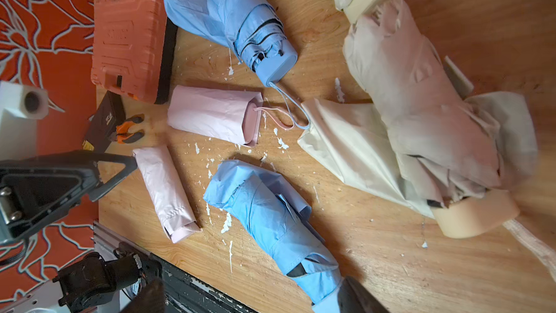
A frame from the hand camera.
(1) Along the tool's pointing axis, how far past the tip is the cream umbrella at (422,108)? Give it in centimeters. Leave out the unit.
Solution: 10
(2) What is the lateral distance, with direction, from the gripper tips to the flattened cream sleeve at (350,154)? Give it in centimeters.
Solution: 10 right
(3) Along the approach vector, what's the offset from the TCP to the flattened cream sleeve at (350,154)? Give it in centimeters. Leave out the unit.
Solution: 14
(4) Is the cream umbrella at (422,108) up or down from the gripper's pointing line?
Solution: up
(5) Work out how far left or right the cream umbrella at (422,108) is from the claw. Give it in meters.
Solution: 0.12 right
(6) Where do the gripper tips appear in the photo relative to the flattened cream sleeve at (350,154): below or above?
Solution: below
